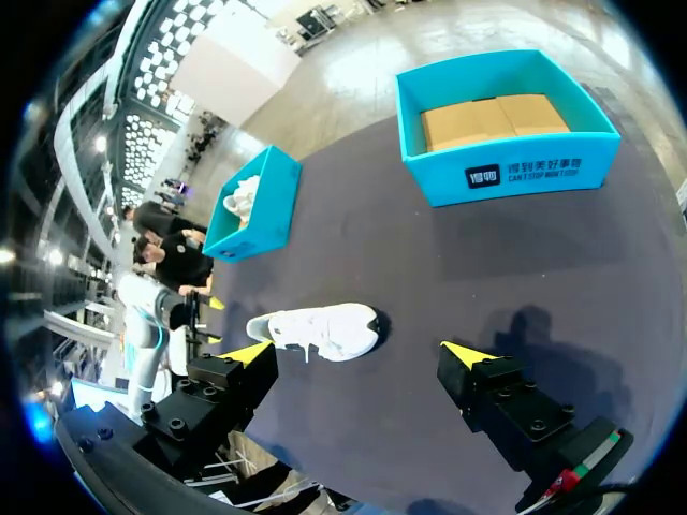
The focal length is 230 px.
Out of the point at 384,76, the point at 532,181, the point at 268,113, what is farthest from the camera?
the point at 268,113

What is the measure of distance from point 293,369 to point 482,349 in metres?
0.419

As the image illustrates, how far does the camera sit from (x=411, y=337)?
0.365 meters

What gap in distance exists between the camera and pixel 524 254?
11.49 inches

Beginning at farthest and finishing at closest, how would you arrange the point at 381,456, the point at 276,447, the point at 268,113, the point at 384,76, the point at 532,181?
1. the point at 268,113
2. the point at 384,76
3. the point at 276,447
4. the point at 381,456
5. the point at 532,181

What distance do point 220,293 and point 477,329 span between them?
0.921m

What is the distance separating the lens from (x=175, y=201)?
5194mm

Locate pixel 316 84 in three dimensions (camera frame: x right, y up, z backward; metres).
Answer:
(-0.743, 3.143, -2.977)

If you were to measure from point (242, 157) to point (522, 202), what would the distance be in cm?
459.6

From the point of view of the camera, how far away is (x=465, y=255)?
350 millimetres

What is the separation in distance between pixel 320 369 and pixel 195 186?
7401 mm

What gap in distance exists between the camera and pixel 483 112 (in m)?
0.378

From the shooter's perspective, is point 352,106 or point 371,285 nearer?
point 371,285

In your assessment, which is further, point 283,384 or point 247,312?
point 247,312

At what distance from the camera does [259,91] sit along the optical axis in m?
3.950

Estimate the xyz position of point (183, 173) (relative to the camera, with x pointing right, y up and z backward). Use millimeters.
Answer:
(-5918, 3057, -5445)

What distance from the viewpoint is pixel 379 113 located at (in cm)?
183.9

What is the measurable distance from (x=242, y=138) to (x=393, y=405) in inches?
222.21

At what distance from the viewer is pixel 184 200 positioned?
5562 mm

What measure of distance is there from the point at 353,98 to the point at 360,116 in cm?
49.6

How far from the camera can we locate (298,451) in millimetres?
414

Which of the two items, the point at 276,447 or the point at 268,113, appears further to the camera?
the point at 268,113

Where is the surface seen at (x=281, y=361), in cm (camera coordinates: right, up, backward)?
(-19.7, -24.9, -51.9)
